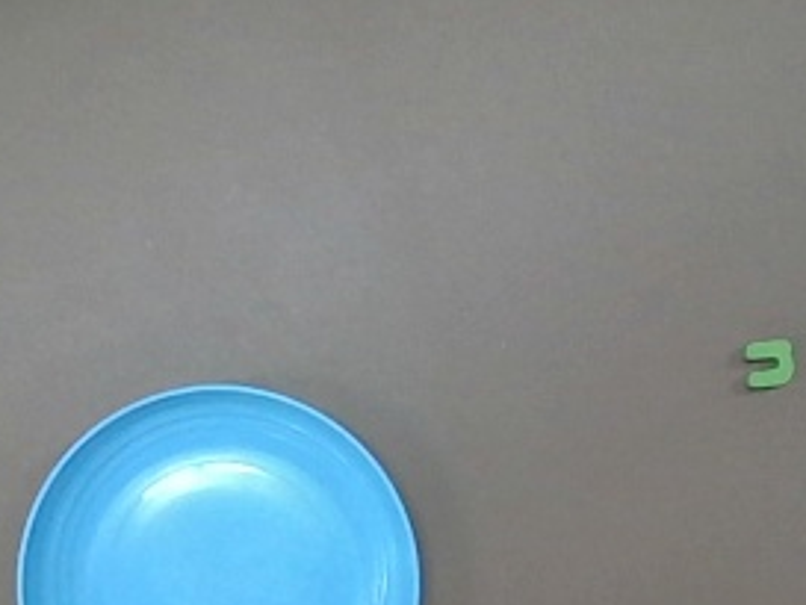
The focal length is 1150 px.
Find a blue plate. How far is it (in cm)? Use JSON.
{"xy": [219, 553], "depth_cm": 58.0}
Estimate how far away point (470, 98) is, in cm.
58.5
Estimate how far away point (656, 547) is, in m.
0.590
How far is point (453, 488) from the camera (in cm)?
58.8
